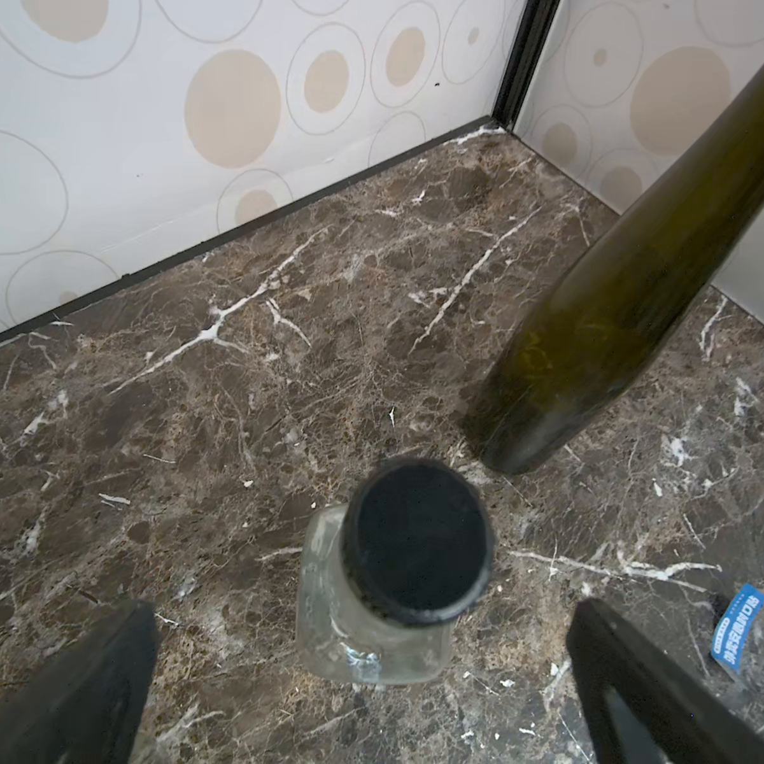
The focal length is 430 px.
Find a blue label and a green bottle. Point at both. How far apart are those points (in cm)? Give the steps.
Blue label: pixel (738, 628), depth ≈ 32.1 cm
Green bottle: pixel (615, 298), depth ≈ 21.0 cm
Difference across the image ≈ 26.5 cm
Depth difference = 32.1 - 21.0 = 11.1 cm
Distance = sqrt(difference across the image^2 + depth difference^2) = sqrt(26.5^2 + 11.1^2) = 28.7 cm
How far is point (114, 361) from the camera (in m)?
0.40
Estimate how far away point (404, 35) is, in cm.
48.6
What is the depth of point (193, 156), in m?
0.44
